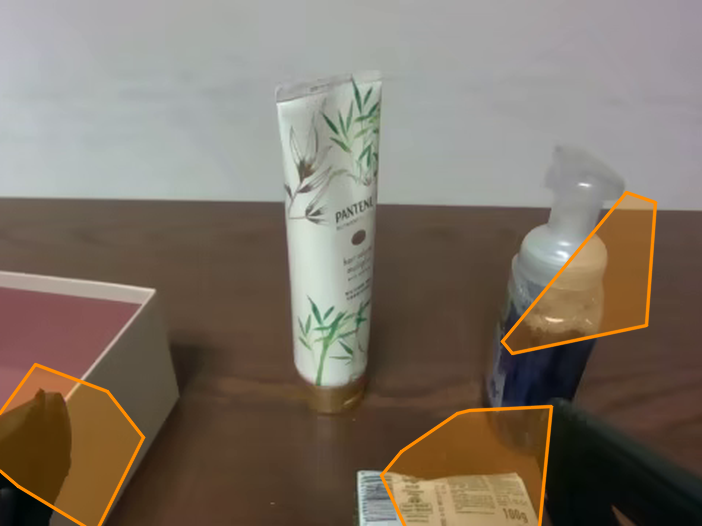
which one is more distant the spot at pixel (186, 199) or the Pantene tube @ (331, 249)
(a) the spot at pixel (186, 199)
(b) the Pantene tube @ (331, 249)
a
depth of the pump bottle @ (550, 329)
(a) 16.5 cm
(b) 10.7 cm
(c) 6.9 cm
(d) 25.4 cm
d
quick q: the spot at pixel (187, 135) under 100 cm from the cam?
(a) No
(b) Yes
b
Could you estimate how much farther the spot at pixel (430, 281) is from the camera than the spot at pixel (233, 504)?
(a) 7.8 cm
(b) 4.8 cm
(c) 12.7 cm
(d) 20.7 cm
d
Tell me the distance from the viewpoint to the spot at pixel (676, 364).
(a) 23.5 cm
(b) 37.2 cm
b
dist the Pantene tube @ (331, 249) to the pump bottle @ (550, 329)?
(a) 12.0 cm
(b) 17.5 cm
a
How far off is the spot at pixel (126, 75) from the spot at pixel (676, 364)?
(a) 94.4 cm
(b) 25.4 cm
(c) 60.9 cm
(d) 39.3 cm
c
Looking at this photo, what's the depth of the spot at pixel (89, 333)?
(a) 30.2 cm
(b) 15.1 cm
a
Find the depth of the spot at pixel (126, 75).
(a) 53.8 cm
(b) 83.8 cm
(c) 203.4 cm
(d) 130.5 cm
a
